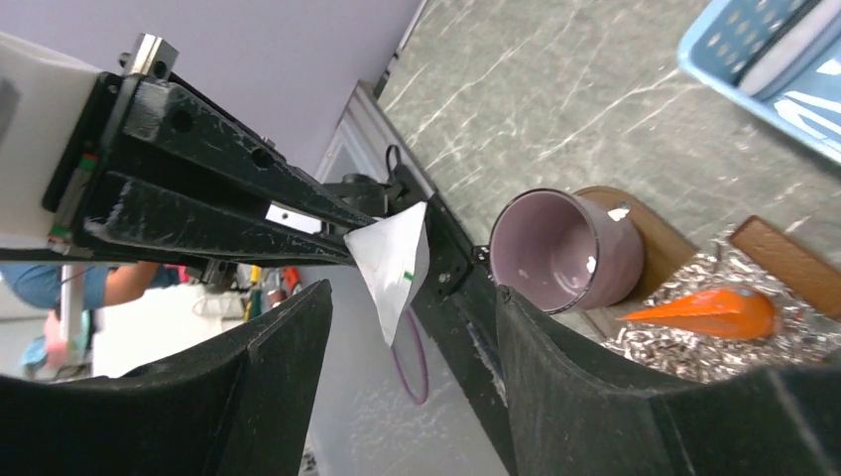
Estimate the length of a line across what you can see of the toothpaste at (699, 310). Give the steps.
Real size ≈ 2.0 cm
Endpoints: (699, 333), (700, 292)
Size in the image = √((700 - 699)² + (333 - 292)²) = 41 px
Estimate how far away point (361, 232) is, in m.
0.184
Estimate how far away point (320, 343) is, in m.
0.131
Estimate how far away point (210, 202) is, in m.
0.165
